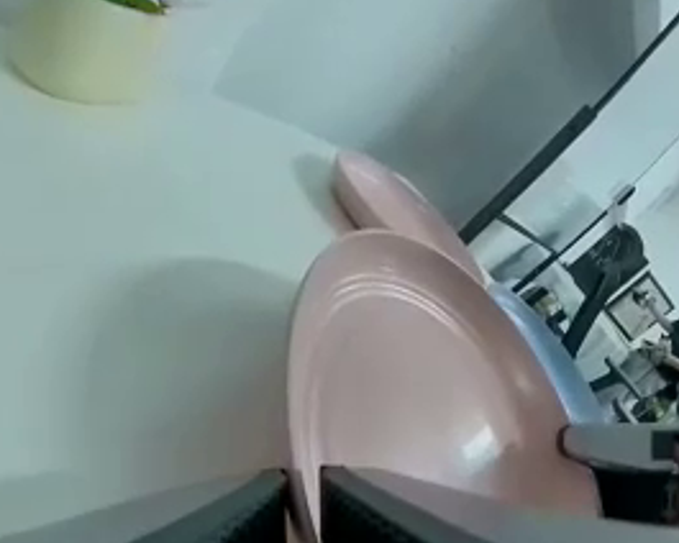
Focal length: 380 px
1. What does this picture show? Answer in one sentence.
A gripper's dark fingers are at the rim of a shiny pink plate above a white surface, with another pink dish and a pale blue one behind it.
2. Are the camera and the pink plate @ (416, 377) separated by more than 100 mm? Yes or no?
Yes
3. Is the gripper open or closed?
It is nearly closed, with its fingers at the rim of a plate.
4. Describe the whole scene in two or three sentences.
A tilted close-up view shows a glossy pink plate at the gripper's fingers, with another pink dish and a light blue one behind it. They are at a white surface, where a pale yellow pot with a bit of green sits in the upper left corner. On the right, the background is a cluttered room with dark frames and equipment.
5. Report the depth value at the surface at (626, 385). Measure in mm. Roughly is fine.
1550 mm
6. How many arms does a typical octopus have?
A typical octopus has eight arms.
